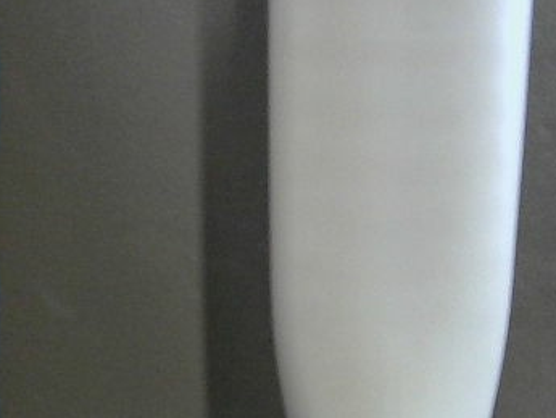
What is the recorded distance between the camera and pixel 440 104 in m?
0.124

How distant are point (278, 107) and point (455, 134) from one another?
0.031 meters

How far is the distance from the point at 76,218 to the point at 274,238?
77mm

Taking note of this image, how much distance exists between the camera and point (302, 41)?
0.428 ft

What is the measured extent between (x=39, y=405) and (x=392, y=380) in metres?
0.110

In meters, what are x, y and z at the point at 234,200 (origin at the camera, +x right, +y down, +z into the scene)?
(-0.011, -0.002, 0.185)

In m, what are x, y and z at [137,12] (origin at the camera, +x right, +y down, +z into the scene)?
(-0.034, -0.047, 0.186)

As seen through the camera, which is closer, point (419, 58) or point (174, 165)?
point (419, 58)

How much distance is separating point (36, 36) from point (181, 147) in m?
0.044

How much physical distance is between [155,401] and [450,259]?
0.098m

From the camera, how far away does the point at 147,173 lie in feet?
0.615

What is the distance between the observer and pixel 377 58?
125 mm

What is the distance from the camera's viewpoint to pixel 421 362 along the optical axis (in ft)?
0.394

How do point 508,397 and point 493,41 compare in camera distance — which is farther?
point 508,397

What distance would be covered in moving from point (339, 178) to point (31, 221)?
9.8 centimetres

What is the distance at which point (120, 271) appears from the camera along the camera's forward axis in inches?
7.43

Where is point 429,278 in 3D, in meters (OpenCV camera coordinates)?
(0.025, 0.011, 0.121)

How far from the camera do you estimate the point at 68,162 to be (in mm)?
189

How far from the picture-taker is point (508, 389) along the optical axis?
181mm

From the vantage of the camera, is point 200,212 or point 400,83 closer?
point 400,83

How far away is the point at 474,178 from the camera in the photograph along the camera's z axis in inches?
4.93
